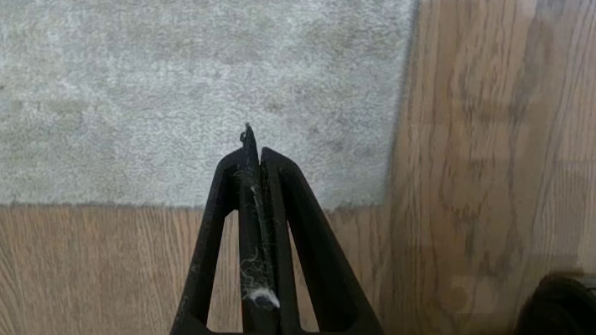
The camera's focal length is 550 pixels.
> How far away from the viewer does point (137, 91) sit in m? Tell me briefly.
About 0.440 metres from the camera.
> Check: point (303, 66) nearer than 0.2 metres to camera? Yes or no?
No
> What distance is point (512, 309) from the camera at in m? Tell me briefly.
Its depth is about 0.586 metres.
